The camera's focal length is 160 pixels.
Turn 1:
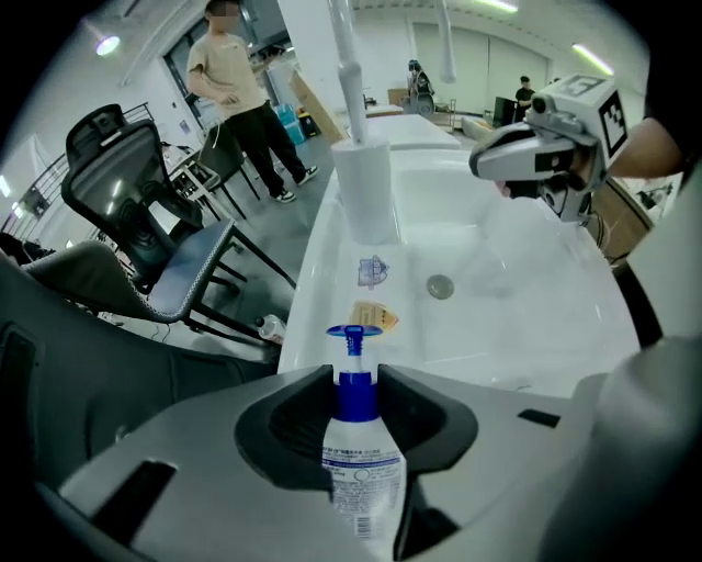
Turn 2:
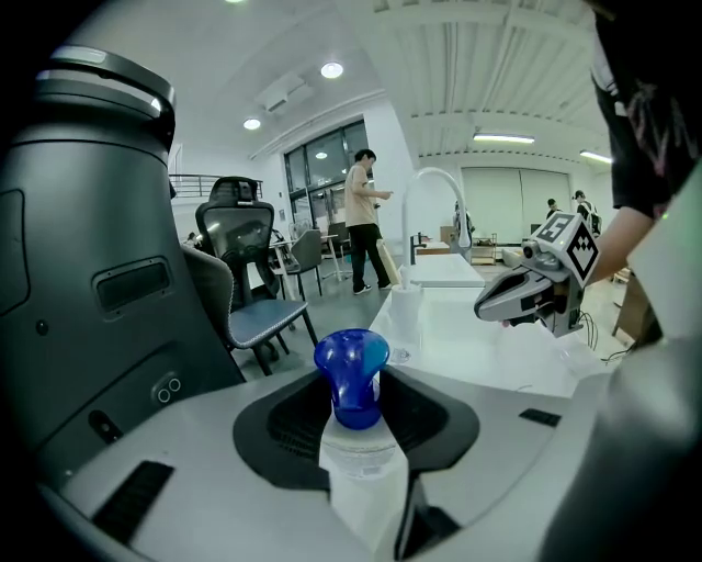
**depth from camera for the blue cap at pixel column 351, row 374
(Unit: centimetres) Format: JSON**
{"value_cm": 8.6}

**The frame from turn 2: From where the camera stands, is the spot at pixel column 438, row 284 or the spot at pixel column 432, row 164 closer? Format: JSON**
{"value": "spot at pixel column 438, row 284"}

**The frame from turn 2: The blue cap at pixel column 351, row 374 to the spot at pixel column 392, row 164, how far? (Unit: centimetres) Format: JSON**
{"value_cm": 500.1}

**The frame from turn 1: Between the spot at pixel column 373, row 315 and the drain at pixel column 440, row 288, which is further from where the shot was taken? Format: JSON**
{"value": "drain at pixel column 440, row 288"}

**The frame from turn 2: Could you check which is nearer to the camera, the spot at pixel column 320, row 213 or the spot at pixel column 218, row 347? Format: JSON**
{"value": "spot at pixel column 218, row 347"}

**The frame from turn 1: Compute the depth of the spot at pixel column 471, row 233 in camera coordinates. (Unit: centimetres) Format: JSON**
{"value_cm": 36.3}

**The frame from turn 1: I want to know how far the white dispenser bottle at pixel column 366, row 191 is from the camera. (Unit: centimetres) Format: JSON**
{"value_cm": 14.7}

